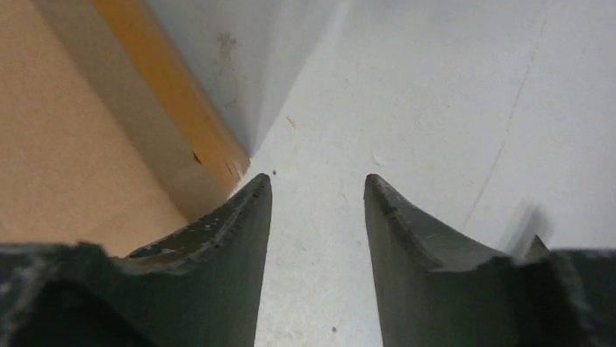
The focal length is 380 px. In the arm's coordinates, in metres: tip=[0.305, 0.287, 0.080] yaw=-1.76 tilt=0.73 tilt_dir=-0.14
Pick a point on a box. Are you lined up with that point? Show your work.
Box: pixel (32, 100)
Going straight down, the gripper lands at: (323, 148)
Error right in the picture ~ -0.086 m
Error up in the picture ~ 0.035 m
Picture right, in the arm's axes = (cos(yaw), sin(yaw)) = (cos(-1.76), sin(-1.76)) = (-0.188, -0.982)
Picture up, in the arm's axes = (-sin(yaw), cos(yaw)) = (0.982, -0.188)
Move = error right * picture right + error up * picture up = -0.086 * (-0.188, -0.982) + 0.035 * (0.982, -0.188) = (0.051, 0.078) m
Goal = tip + move = (0.305, 0.287) + (0.051, 0.078) = (0.356, 0.365) m
Length of the move = sqrt(0.051**2 + 0.078**2) = 0.093 m
Lined up (within 0.02 m)? 0.093 >= 0.02, so no
